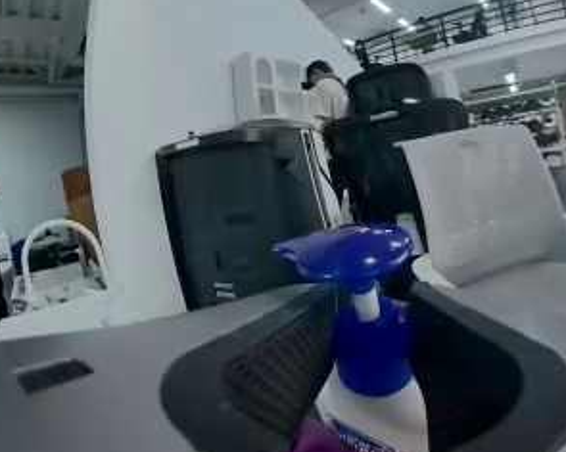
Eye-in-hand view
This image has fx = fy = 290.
Based on this photo, what's the distance between point (532, 286) and point (390, 182)?
A) 1.8ft
B) 2.9ft

A)

Depth estimate for point (438, 29), please.
A) 52.4ft
B) 27.1ft
C) 14.0ft

C)

From this vantage point, how far off is point (407, 18)?
A) 16.4ft
B) 8.4ft
C) 32.1ft

A)

